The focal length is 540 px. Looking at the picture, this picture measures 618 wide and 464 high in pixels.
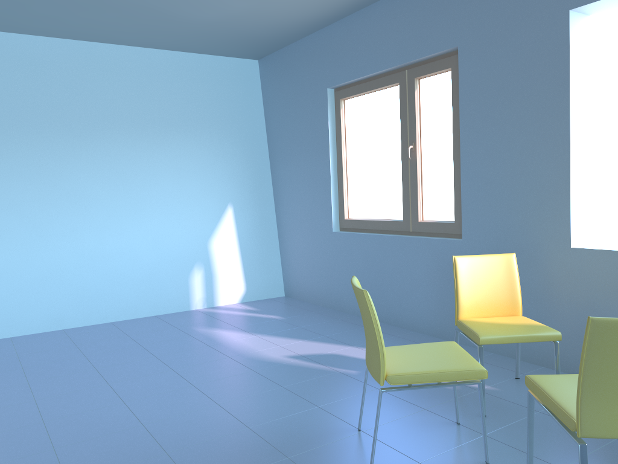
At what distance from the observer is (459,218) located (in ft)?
11.9

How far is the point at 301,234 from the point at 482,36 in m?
2.57

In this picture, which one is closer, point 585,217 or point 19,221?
point 585,217

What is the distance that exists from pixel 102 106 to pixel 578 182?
154 inches

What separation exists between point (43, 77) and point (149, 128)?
3.13 feet

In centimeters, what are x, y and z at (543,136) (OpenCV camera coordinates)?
(132, -54, 302)

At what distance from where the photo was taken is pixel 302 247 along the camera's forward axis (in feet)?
17.2

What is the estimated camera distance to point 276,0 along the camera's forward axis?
157 inches

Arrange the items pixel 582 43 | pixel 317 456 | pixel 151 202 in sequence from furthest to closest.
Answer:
pixel 151 202, pixel 582 43, pixel 317 456

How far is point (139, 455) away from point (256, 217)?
3456mm

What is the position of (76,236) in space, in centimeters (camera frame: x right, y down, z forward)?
(-199, 4, 458)

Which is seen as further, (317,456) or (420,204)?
(420,204)

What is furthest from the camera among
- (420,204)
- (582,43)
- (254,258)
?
(254,258)

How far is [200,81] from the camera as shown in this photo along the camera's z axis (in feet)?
17.5

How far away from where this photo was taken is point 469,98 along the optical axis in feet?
11.2

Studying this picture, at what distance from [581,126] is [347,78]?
2043mm

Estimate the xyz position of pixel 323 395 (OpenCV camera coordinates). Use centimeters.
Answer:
(8, 86, 284)

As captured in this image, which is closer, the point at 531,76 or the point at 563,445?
the point at 563,445

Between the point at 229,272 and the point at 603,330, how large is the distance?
4.15 meters

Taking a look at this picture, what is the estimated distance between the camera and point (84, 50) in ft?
15.6

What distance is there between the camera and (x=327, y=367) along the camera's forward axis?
10.8 feet

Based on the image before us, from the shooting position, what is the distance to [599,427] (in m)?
1.54

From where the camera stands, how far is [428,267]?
385cm
